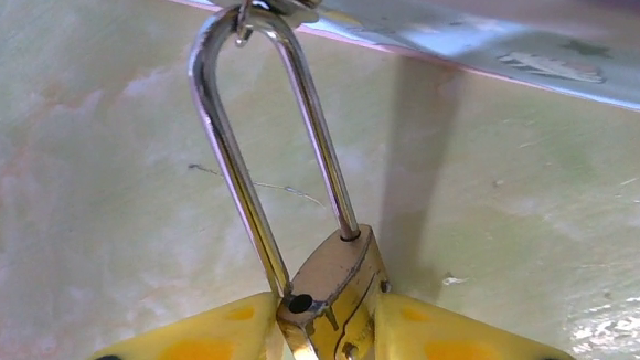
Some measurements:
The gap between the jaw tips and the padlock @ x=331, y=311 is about 12 millimetres.
